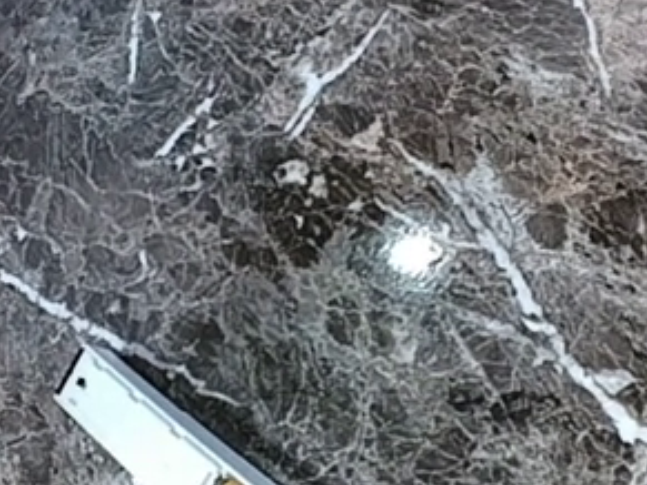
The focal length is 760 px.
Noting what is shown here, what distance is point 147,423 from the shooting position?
28.5cm

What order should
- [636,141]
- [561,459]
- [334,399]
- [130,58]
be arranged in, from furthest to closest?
[130,58] → [334,399] → [636,141] → [561,459]

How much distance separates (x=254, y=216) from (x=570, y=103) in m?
0.138

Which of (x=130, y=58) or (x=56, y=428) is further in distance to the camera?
(x=130, y=58)

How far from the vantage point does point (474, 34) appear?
0.992 ft

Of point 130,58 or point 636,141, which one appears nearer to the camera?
point 636,141

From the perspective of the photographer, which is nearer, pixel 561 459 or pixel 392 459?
pixel 561 459

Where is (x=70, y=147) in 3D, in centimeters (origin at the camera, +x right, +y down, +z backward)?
(-13.7, -5.2, -39.5)

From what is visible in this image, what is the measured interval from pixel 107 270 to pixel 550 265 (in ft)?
0.672

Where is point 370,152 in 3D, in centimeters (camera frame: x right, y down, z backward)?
(1.9, -3.6, -30.7)

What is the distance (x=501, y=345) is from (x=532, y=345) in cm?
1.1

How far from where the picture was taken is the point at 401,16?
0.322 meters

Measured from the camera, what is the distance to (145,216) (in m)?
0.352

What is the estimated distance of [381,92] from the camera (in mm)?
314

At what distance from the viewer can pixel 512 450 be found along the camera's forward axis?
0.245 meters

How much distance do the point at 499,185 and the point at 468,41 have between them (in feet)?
0.218

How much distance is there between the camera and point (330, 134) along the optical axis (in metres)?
0.319

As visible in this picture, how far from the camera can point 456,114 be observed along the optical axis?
11.60 inches

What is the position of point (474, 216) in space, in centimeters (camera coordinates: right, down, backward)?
(5.6, -0.9, -27.8)

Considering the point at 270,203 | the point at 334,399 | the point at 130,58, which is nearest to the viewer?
the point at 334,399

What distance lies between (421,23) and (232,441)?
0.191 metres

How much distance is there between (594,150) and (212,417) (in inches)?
7.12

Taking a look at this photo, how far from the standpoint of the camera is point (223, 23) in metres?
0.370
